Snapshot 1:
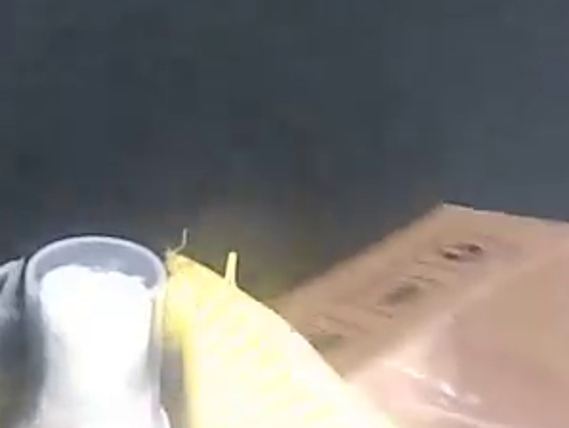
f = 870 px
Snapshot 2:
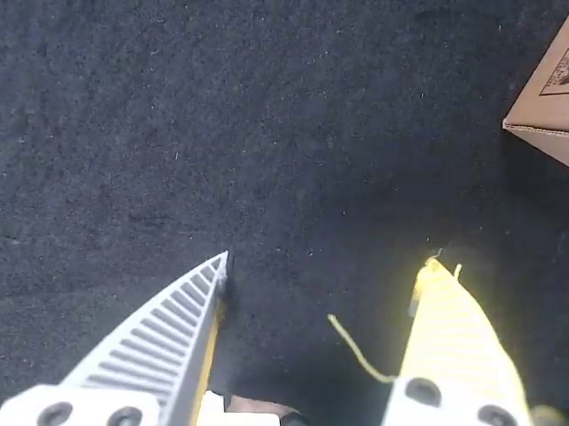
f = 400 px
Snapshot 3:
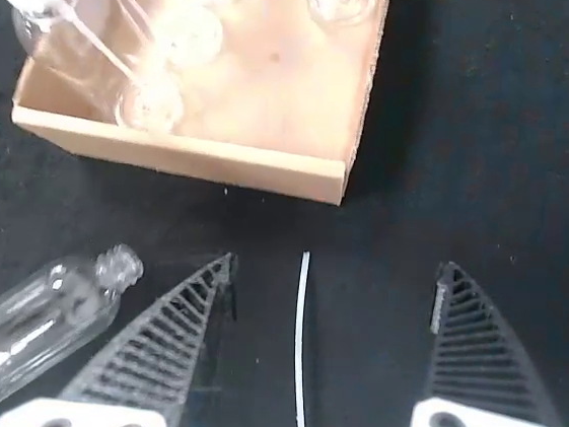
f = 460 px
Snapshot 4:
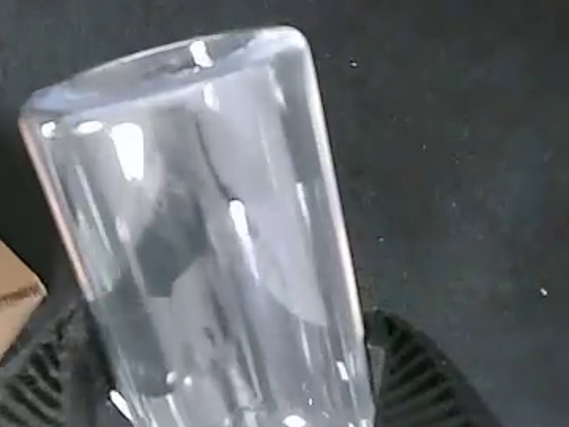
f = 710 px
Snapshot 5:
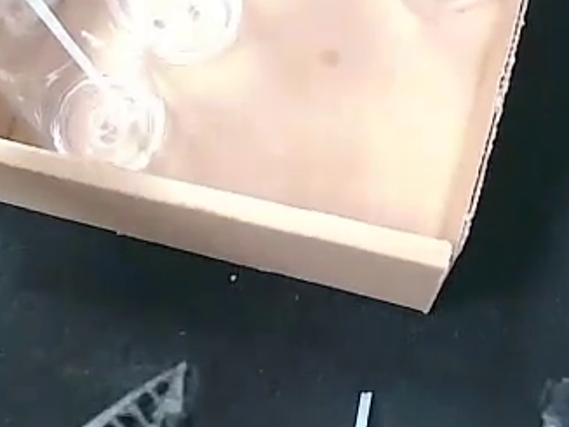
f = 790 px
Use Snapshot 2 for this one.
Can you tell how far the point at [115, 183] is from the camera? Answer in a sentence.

I'd say 205 millimeters.

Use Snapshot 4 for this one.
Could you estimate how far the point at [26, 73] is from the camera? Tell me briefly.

Somewhere near 234 millimeters.

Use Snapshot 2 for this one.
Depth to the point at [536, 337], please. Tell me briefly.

Looks like 231 millimeters.

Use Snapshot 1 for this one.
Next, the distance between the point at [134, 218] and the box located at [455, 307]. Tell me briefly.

About 93 millimeters.

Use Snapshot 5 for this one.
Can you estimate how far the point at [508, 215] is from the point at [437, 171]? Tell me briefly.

Estimated: 25 millimeters.

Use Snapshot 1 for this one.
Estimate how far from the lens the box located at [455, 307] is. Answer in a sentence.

The camera is 255 millimeters from the box located at [455, 307].

